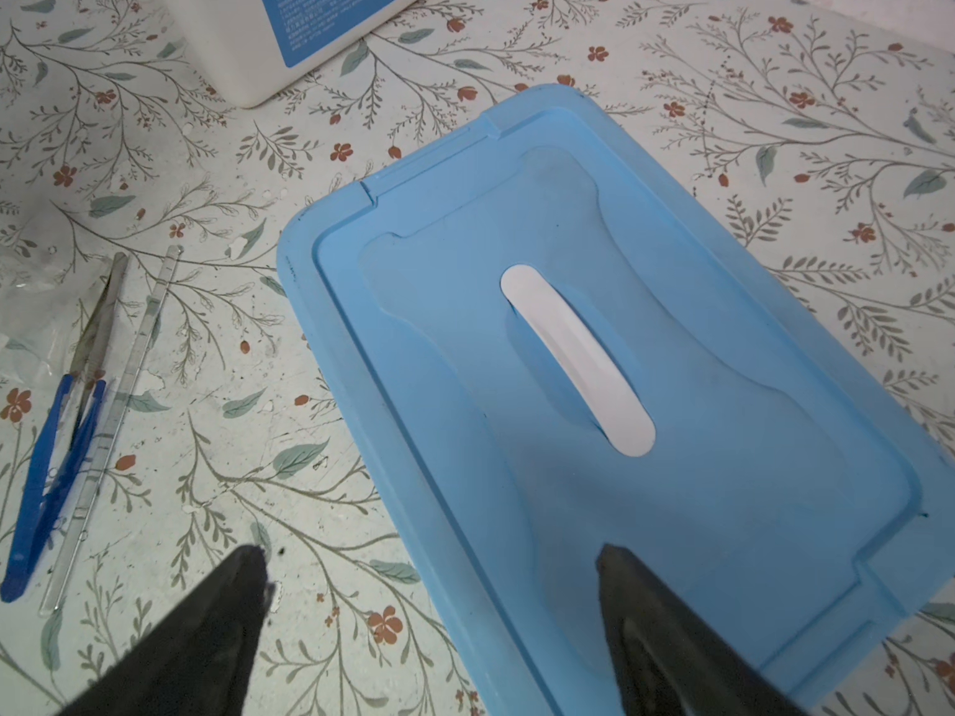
**If the camera rolled a full turn around its lens axis, which side of the image would the blue lid be on, right or left? Answer in JSON.**
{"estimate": "right"}

**If you push the blue lid sideways from its left side, as seen from the camera, does it move away from the gripper or toward the gripper? Answer in JSON.**
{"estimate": "away from the gripper"}

